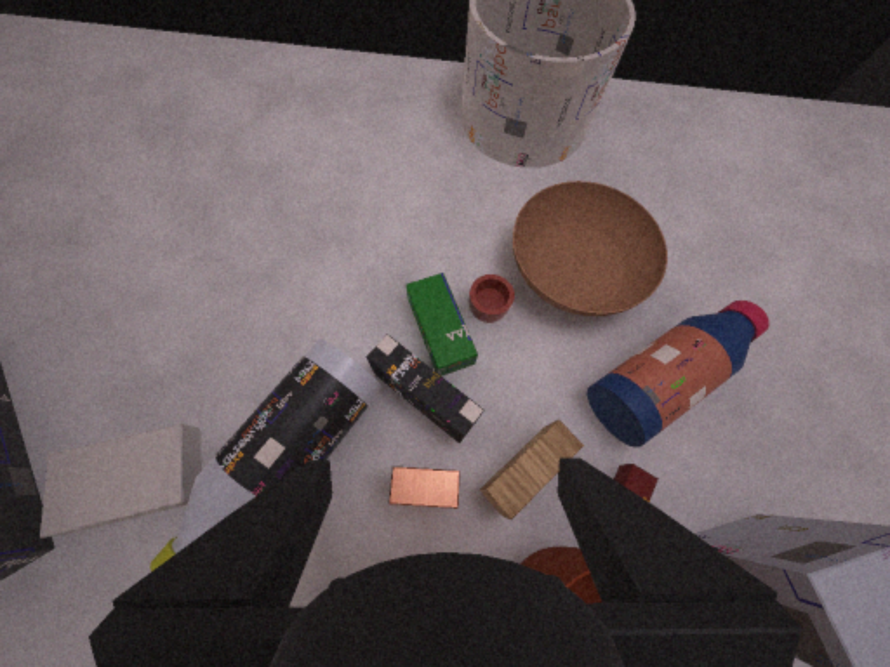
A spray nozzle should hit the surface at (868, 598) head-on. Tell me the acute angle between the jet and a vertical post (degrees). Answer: 0°
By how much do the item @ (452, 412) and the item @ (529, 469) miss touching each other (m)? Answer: 0.031 m
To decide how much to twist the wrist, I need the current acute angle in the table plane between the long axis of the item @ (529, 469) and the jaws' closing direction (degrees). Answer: 41°
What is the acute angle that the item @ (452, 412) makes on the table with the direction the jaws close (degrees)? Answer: 39°
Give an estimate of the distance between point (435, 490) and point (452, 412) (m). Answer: 0.048 m
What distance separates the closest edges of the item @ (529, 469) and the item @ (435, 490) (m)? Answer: 0.018 m
